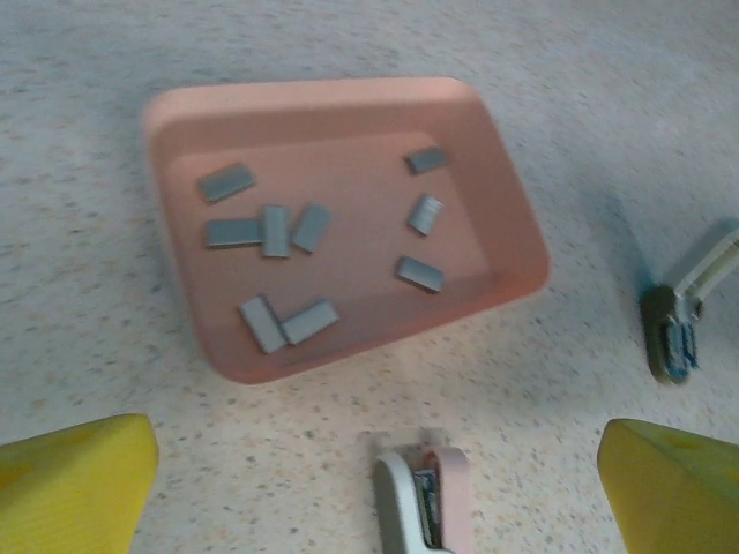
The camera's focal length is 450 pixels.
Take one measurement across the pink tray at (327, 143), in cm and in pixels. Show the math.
Actual span ≈ 13.5 cm
Edge pixels: (300, 82), (387, 342)
Span in pixels = √((387 − 300)² + (342 − 82)²) = 274 px
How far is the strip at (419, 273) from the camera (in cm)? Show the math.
Actual span ≈ 2.8 cm
Edge pixels: (398, 265), (443, 284)
Span in pixels = √((443 − 398)² + (284 − 265)²) = 49 px
Distance from the camera = focal length × actual span ÷ span in pixels = 450 × 2.8 ÷ 49 = 25.7 cm
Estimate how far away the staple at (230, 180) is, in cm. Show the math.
Actual span ≈ 2.6 cm
Edge pixels: (202, 192), (250, 172)
Span in pixels = √((250 − 202)² + (192 − 172)²) = 52 px
Distance from the camera = focal length × actual span ÷ span in pixels = 450 × 2.6 ÷ 52 = 22.5 cm
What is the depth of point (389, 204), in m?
0.259
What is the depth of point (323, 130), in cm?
24.7
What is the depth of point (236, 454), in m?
0.194
